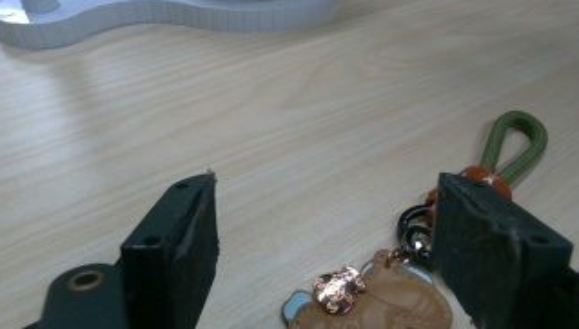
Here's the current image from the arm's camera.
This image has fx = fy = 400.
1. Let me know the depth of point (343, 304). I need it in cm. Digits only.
13
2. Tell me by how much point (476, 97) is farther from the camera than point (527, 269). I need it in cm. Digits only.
17
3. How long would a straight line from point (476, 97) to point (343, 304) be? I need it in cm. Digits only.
17
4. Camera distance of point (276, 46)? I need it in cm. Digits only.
26
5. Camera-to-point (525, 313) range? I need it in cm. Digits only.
7
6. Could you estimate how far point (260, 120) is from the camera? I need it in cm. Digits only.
20
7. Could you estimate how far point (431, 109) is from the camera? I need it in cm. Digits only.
22
